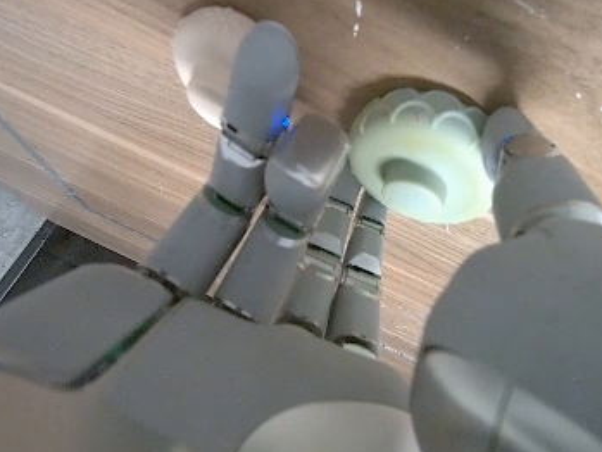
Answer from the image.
The camera is separated from point (592, 88) by 0.108 metres.
A straight line from point (390, 94) to point (228, 37) would be 0.061 metres long.
Of point (92, 33) and point (594, 137), the one farther from the camera is point (92, 33).
Looking through the camera, point (390, 94) is about 0.132 metres away.
Seen from the camera, point (228, 37) lies at a depth of 0.141 metres.
The camera sees point (128, 254) at a depth of 0.719 metres.
The camera is separated from point (509, 80) by 0.118 metres.
